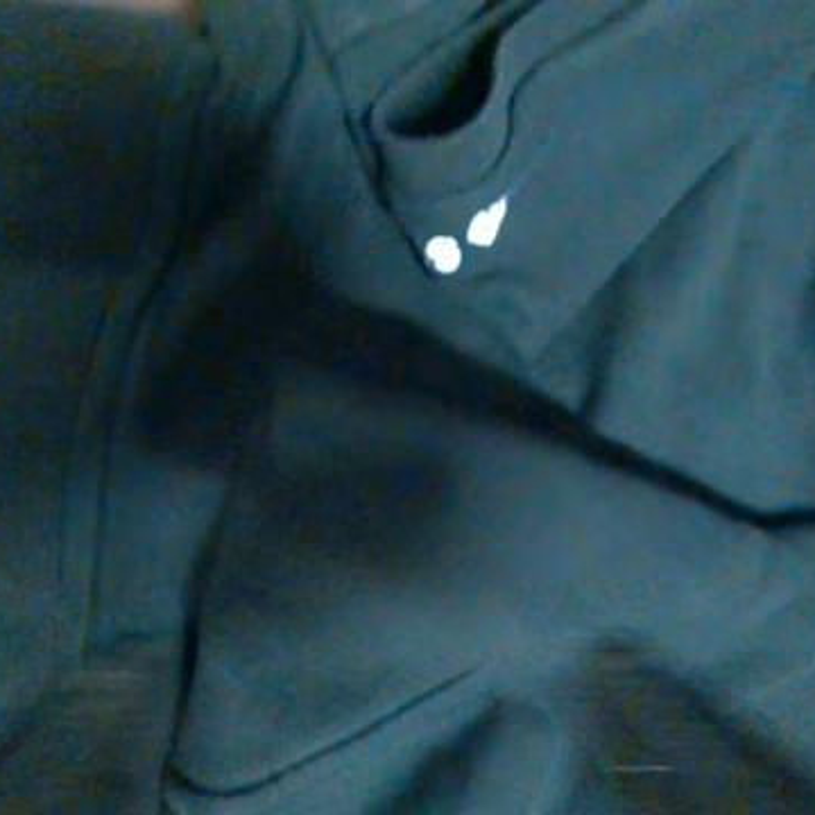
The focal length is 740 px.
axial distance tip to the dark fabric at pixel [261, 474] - 71 millimetres
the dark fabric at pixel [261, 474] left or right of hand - Left
